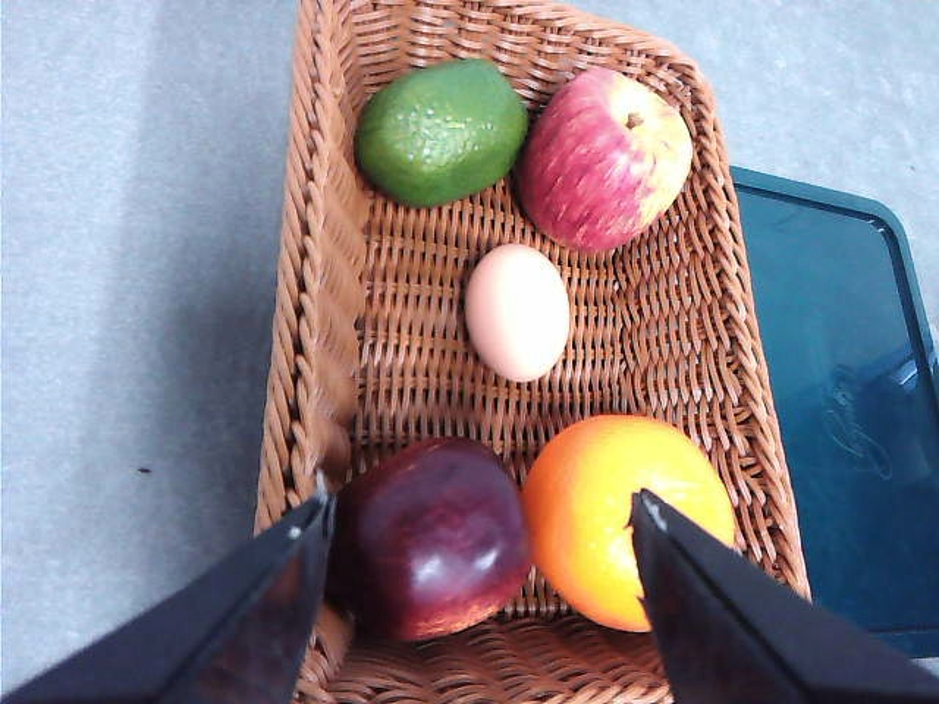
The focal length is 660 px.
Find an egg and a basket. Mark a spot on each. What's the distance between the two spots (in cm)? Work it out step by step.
Egg: pixel (517, 294), depth ≈ 26.9 cm
Basket: pixel (376, 373), depth ≈ 27.5 cm
Gap across the image ≈ 6.6 cm
Depth gap = 27.5 - 26.9 = 0.6 cm
Straight-line distance = √(gap across the image² + depth gap²) = √(6.6² + 0.6²) = 6.6 cm
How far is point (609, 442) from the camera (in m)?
0.239
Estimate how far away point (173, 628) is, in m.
0.081
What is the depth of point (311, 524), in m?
0.112
